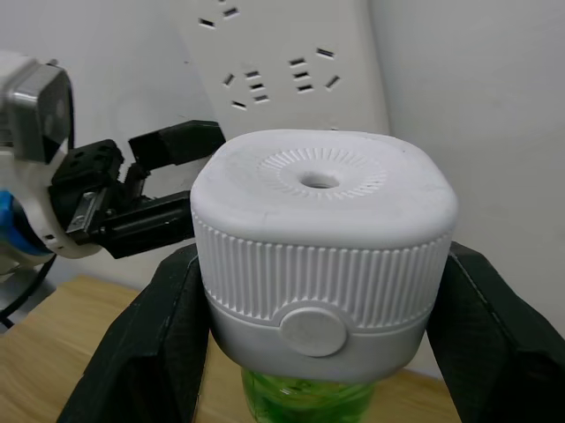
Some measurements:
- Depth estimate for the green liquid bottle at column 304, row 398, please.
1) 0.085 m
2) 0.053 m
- 1)
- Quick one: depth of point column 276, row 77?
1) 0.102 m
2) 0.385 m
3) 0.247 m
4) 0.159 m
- 4)
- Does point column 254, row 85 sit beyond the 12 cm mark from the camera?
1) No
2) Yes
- 2)
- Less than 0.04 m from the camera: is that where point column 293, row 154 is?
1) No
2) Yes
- 1)
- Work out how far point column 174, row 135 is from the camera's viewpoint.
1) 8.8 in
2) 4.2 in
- 1)
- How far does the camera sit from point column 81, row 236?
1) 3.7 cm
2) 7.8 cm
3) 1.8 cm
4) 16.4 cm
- 4)
